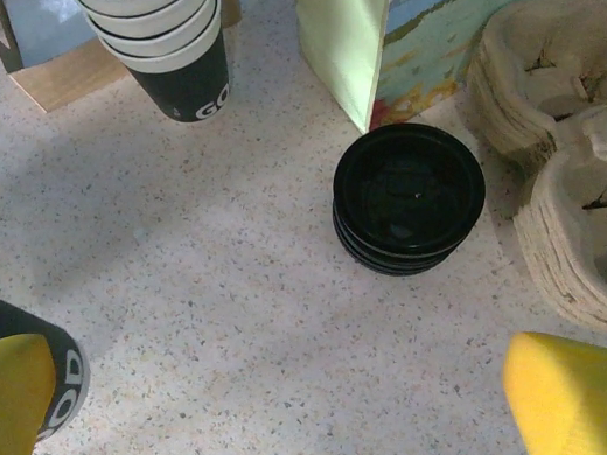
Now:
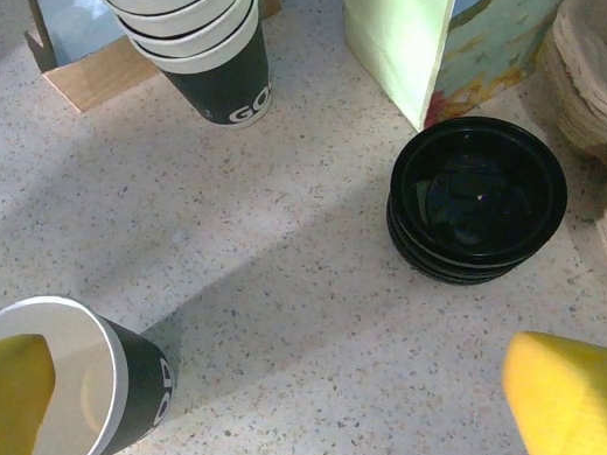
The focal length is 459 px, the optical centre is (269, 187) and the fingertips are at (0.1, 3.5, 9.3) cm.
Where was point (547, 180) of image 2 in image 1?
[468, 180]
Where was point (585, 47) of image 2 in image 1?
[503, 64]
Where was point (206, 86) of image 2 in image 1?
[170, 86]
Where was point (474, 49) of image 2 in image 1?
[409, 63]
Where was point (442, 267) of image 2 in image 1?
[381, 259]
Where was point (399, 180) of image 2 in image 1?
[342, 180]
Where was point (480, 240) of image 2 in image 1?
[412, 234]
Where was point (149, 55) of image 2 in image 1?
[119, 54]
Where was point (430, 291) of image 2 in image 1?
[371, 282]
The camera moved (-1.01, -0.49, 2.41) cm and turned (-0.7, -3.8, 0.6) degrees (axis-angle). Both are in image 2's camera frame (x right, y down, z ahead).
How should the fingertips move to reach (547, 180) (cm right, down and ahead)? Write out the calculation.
Same point in image 1: (468, 180)
Lens distortion: small
Corrected for the turn = (468, 180) rotated by (0.7, 3.8, -0.6) degrees = (505, 172)
Shift in x = 505 − 547 = -42 px
Pixels from centre = 505 − 269 = 236 px
Depth = (focal length × move right − pixels from centre × move ahead) / shift = (459 × (-1.01) − 236 × 2.41) / (-42) = (-463.59 − 568.76) / (-42) = -1032.35 / (-42) = 24.6 cm
Right of the camera ≈ 15.1 cm
Down from the camera ≈ -0.4 cm
From the fingertips = (right, down, depth) − fingertips = (15.1, -0.4, 24.6) − (0.1, 3.5, 9.3) = (15.0, -3.9, 15.3) cm
Between the fingers? no
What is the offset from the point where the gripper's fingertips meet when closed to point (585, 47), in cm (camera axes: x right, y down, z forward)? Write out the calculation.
Same point in image 1: (503, 64)
Lens distortion: small
Corrected for the turn = (503, 64) rotated by (0.7, 3.8, -0.6) degrees = (542, 51)
Shift in x = 542 − 585 = -43 px
Pixels from centre = 542 − 269 = 273 px
Depth = (focal length × move right − pixels from centre × move ahead) / shift = (459 × (-1.01) − 273 × 2.41) / (-43) = (-463.59 − 657.93) / (-43) = -1121.52 / (-43) = 26.1 cm
Right of the camera ≈ 18.3 cm
Down from the camera ≈ -8.1 cm
From the fingertips = (right, down, depth) − fingertips = (18.3, -8.1, 26.1) − (0.1, 3.5, 9.3) = (18.2, -11.6, 16.8) cm
Between the fingers? no
